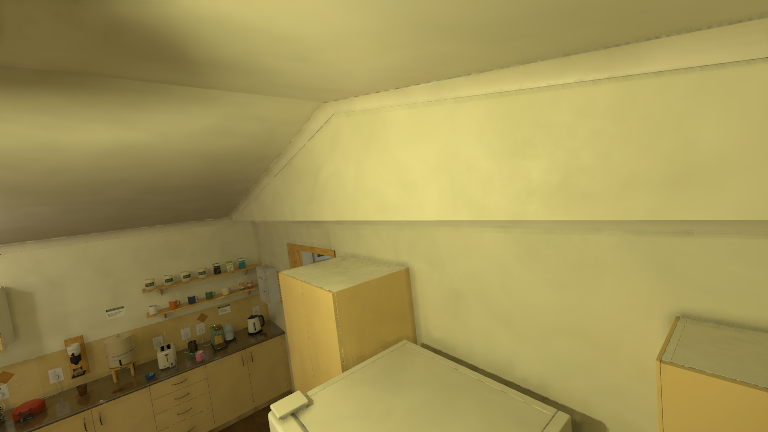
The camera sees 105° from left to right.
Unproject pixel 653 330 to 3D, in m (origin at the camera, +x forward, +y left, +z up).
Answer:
(0.954, -0.867, -0.368)

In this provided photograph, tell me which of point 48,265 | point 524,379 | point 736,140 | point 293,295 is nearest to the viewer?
point 736,140

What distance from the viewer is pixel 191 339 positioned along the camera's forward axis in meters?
3.769

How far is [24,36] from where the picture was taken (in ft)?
2.215

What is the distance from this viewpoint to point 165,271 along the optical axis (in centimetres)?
361.6

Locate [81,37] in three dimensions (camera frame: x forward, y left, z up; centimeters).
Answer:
(67.5, 68.8, 40.6)

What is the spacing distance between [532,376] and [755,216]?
100.9 cm

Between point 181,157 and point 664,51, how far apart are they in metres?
2.282

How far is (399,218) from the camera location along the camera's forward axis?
1.383 meters

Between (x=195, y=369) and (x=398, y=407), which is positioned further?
(x=195, y=369)

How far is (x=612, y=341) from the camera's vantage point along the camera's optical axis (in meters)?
1.046

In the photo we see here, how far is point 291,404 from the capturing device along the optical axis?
1.220m

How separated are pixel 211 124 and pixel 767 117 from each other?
1.973m

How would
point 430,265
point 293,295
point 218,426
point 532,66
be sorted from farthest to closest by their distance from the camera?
point 218,426 → point 293,295 → point 430,265 → point 532,66

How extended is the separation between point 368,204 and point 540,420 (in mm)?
1127

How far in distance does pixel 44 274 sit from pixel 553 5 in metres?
4.581

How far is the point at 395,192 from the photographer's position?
1381mm

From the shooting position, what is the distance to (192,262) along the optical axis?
3791 mm

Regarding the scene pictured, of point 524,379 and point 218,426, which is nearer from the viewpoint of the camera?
point 524,379

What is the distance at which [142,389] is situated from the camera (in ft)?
9.863

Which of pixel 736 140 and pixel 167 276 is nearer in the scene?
pixel 736 140

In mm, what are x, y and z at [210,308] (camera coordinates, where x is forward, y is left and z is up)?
(3904, 2285, -1218)

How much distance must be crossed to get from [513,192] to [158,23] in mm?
977
